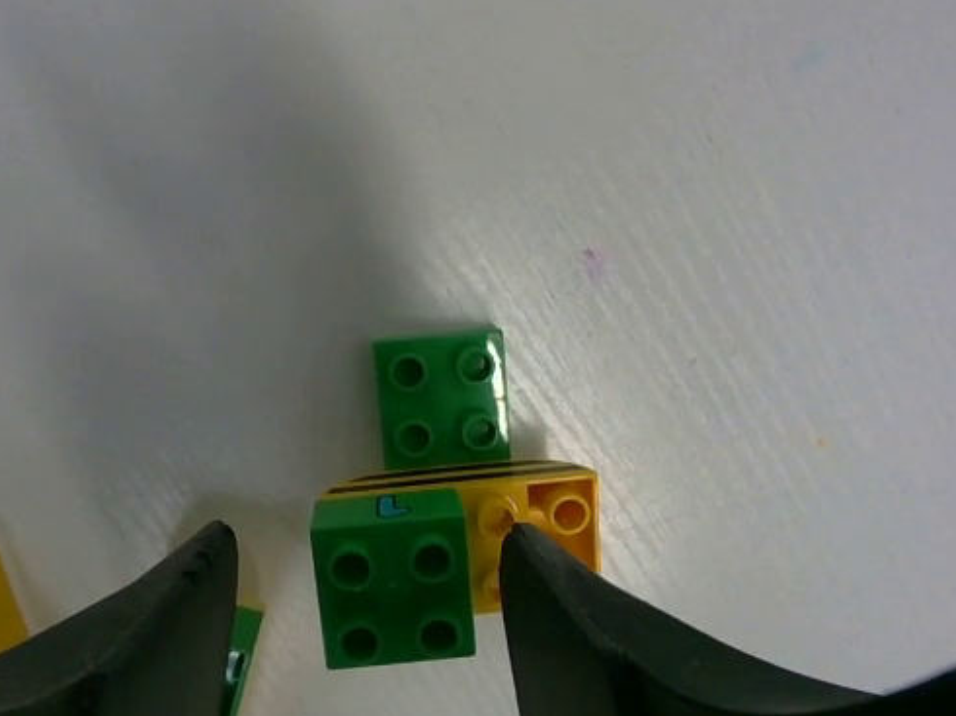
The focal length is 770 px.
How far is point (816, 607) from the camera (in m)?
0.205
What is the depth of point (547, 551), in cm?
12.3
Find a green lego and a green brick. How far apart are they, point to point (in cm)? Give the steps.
Green lego: at (439, 381), depth ≈ 18.2 cm
Green brick: at (389, 553), depth ≈ 15.1 cm
Difference across the image ≈ 3.7 cm
Depth difference = 18.2 - 15.1 = 3.1 cm
Distance = √(difference across the image² + depth difference²) = √(3.7² + 3.1²) = 4.8 cm
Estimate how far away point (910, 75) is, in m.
0.178
